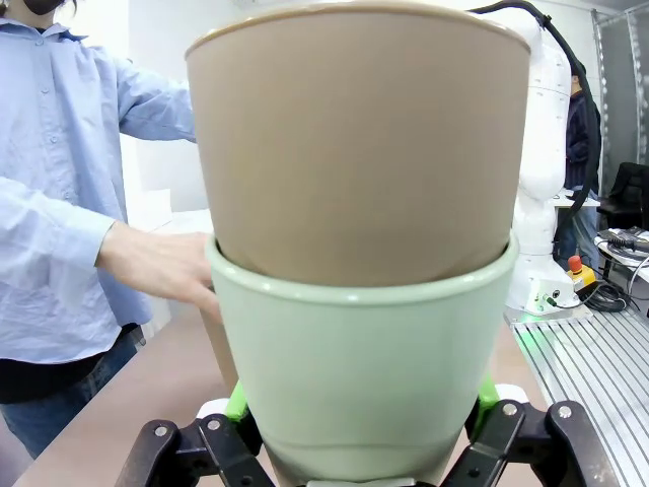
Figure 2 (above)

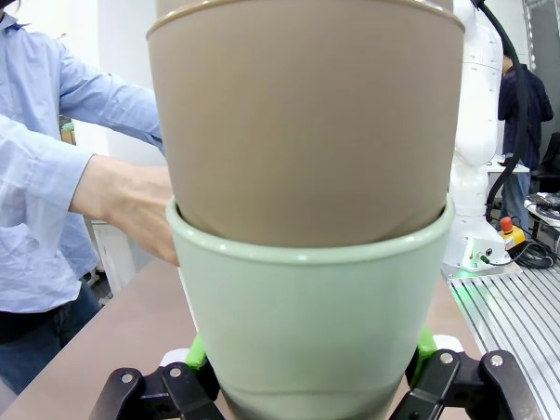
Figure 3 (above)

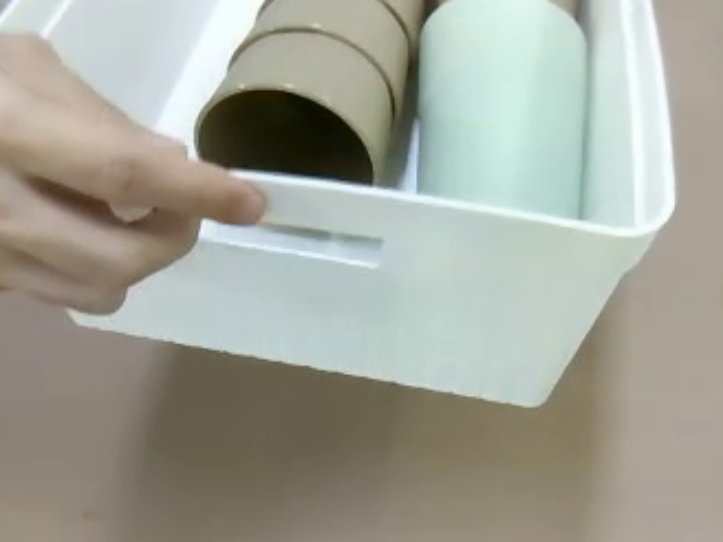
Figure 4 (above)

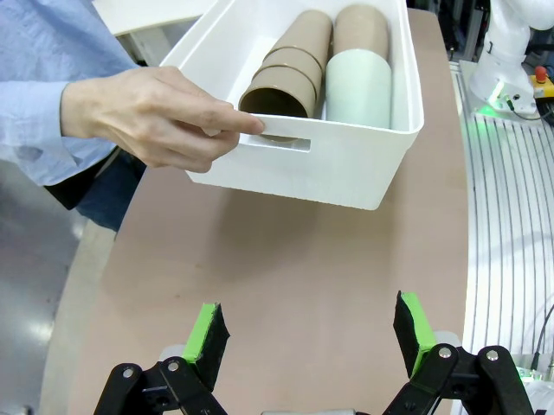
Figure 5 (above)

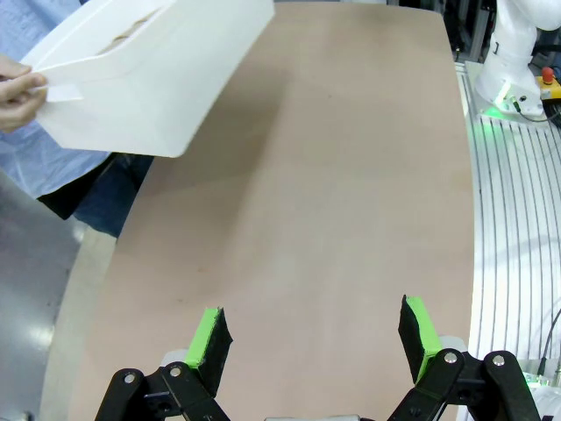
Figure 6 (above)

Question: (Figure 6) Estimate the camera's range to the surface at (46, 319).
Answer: about 151.8 cm

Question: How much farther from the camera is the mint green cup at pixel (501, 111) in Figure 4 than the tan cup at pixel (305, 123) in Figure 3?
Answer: 28.0 cm

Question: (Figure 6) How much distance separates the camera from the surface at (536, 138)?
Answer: about 63.9 cm

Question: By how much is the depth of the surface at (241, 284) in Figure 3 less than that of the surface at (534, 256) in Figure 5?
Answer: 44.5 cm

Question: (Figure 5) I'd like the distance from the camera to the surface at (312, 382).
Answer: about 38.2 cm

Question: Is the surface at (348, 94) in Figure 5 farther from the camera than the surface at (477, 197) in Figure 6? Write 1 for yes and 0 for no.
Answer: 0

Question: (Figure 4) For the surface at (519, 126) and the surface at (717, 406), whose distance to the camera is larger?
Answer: the surface at (717, 406)

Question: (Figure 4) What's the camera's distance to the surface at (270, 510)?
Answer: about 45.3 cm

